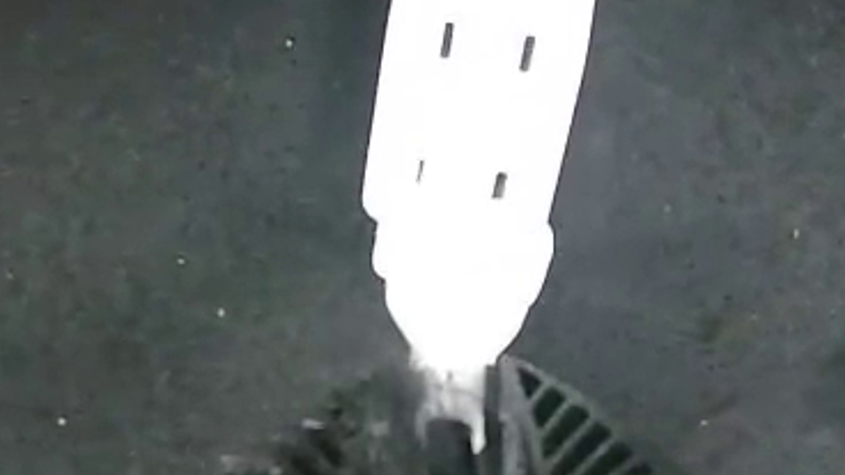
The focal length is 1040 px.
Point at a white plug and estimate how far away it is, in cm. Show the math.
Pixel: (492, 12)
Edges: (376, 101), (569, 134)
Apparent size = √((569 − 376)² + (134 − 101)²) = 196 px
True size ≈ 2.9 cm
Depth = focal length × true size ÷ apparent size = 1040 × 2.9 ÷ 196 = 15.4 cm
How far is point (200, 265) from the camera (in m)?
0.184
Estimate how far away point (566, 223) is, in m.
0.187
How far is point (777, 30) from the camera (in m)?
0.174
